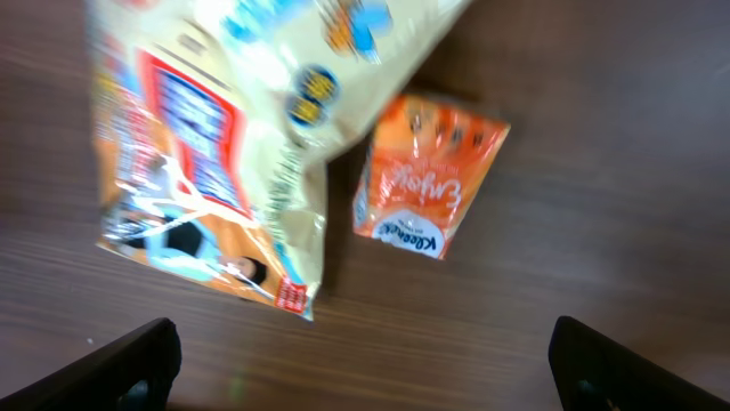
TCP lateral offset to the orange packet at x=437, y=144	Right: 1.2 inches
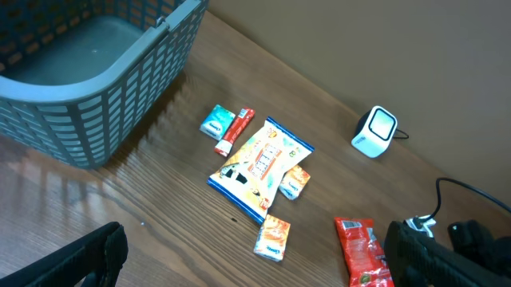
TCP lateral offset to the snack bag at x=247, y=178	Left: 0.6 inches
